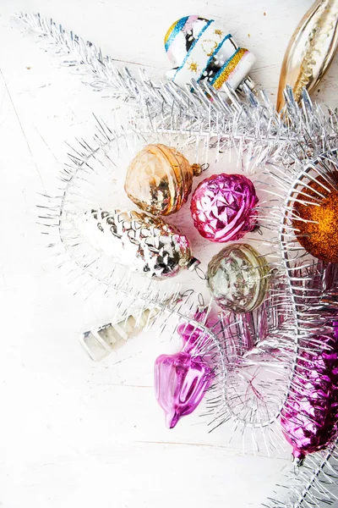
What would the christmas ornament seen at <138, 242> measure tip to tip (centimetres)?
8.5

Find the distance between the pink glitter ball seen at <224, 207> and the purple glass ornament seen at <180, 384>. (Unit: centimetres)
13.0

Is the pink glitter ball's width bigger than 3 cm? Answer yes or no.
Yes

